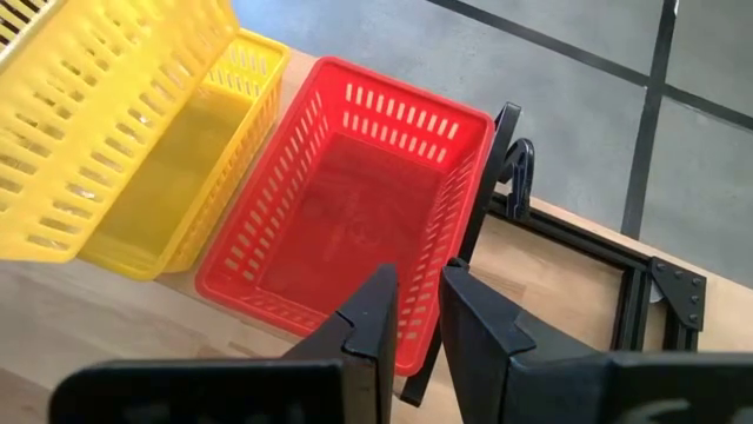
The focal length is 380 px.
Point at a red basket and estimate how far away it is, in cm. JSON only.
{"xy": [354, 200], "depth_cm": 25.8}
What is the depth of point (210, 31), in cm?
21.9
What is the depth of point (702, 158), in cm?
154.9
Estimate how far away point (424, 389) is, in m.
0.196
